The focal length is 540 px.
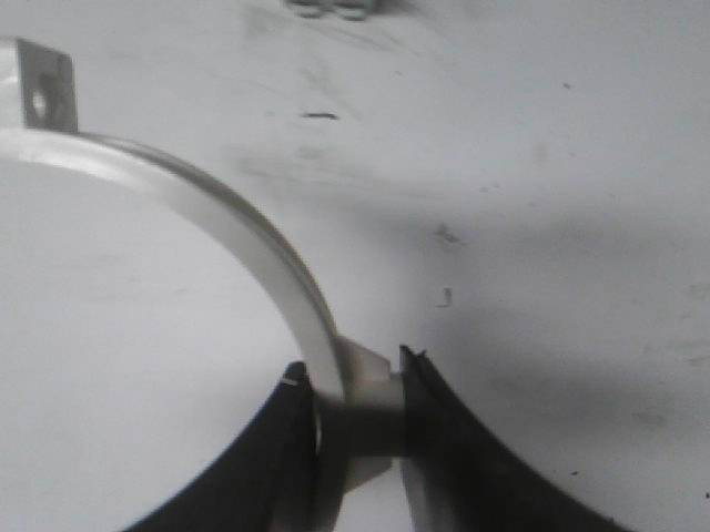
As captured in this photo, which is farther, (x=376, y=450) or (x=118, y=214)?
(x=118, y=214)

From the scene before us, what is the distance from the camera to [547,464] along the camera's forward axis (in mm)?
223

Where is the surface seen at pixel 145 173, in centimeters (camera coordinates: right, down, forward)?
(-3.6, -1.4, 9.6)

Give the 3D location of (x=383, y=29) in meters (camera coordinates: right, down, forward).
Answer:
(0.013, -0.089, 0.219)

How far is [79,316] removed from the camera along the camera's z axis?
21.9cm

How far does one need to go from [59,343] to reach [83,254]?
0.04 meters

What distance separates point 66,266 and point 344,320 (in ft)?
0.37

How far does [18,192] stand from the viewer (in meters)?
0.22

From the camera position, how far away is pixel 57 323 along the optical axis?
218mm

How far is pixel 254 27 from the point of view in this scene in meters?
0.22

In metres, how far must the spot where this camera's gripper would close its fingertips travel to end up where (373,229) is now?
0.11

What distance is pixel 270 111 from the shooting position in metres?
0.22

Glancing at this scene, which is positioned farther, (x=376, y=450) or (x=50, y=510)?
(x=50, y=510)

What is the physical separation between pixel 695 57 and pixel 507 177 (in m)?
0.09

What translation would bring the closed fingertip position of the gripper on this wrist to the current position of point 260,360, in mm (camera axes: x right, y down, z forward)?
(-40, 12, 104)

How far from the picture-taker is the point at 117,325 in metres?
0.22

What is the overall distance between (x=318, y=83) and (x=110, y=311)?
12.3cm

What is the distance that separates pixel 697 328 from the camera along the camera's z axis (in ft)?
0.74

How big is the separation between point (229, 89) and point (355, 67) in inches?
2.02

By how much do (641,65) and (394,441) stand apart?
0.20 meters

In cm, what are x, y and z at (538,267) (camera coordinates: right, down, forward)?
(7.6, 0.6, 22.2)

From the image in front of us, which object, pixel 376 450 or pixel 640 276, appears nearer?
pixel 376 450

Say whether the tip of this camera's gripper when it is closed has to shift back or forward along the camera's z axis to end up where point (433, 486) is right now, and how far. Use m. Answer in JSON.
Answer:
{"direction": "back", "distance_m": 0.036}

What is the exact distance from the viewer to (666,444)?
0.23 meters

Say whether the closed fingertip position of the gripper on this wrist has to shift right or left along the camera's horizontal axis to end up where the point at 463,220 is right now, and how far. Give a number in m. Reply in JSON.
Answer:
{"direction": "right", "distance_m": 0.042}
